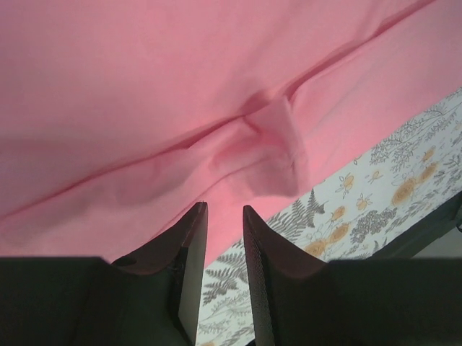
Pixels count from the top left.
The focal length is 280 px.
> Relative to my fingertips, how far to the side is the pink cloth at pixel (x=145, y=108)? Give it in mm. Positive means right.
-41
> How far is the pink cloth beyond where the jaws currently end, along the gripper axis? Give it in mm.
39
